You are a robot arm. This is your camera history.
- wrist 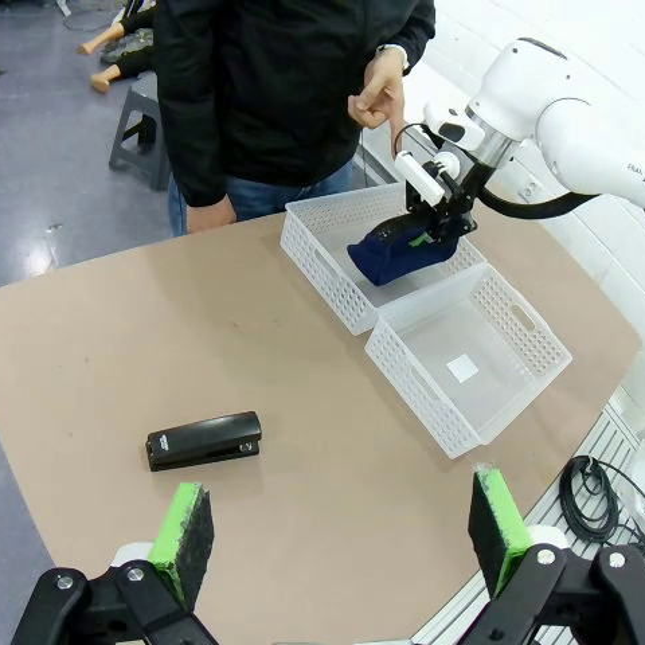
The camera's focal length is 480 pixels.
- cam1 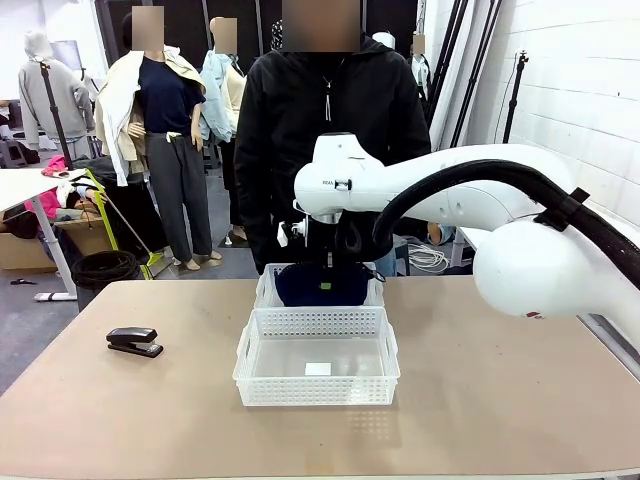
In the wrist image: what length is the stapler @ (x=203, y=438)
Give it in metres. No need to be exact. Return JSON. {"result_m": 0.12}
